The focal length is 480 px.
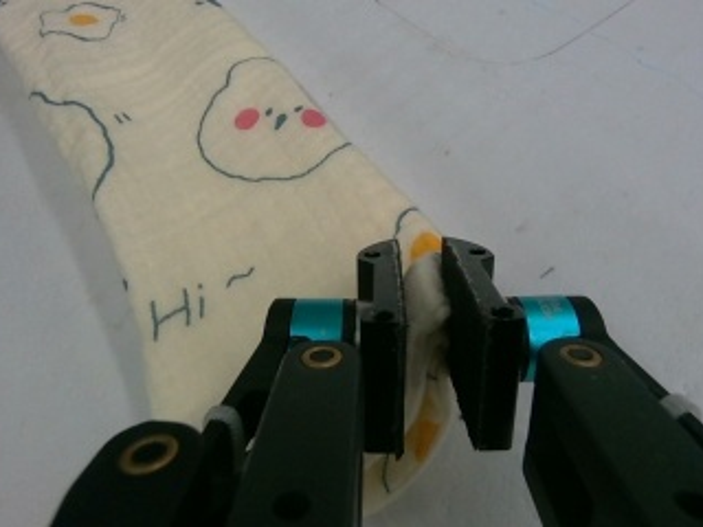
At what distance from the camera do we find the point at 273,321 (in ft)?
0.27

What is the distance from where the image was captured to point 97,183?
166mm

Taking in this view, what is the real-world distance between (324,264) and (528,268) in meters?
0.05

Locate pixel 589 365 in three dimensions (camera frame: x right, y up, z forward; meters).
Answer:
(0.033, -0.014, 0.064)

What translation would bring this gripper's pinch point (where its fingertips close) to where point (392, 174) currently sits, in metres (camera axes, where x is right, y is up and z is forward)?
(-0.001, 0.034, 0.035)

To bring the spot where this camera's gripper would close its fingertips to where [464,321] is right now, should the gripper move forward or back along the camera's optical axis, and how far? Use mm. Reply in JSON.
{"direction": "back", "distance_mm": 30}

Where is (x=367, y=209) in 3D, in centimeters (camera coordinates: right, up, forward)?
(0.4, 1.4, 12.0)

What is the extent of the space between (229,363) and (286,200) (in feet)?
0.15

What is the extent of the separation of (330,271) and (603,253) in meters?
0.07

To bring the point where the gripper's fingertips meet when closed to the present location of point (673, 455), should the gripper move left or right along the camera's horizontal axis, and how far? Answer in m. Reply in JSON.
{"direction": "right", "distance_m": 0.020}

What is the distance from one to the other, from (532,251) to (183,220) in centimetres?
10.1

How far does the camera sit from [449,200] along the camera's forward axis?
5.46 inches

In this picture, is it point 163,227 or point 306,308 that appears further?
point 163,227

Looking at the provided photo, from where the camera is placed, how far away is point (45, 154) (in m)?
0.19

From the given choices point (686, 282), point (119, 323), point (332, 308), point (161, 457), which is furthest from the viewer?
point (119, 323)

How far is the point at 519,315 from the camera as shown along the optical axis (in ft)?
0.24

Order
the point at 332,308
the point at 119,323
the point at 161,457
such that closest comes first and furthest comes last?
1. the point at 161,457
2. the point at 332,308
3. the point at 119,323

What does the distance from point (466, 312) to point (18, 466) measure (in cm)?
12.5

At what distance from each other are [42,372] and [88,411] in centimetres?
2.2

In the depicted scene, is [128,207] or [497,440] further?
[128,207]

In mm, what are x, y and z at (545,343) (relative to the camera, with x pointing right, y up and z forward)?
(29, -12, 69)

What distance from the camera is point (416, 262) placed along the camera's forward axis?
102 millimetres

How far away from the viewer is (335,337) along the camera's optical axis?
0.08 metres

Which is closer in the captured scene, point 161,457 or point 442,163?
point 161,457

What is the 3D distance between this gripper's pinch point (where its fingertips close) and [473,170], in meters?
0.05

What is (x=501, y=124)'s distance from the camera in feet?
0.48

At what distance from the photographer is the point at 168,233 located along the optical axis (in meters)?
0.14
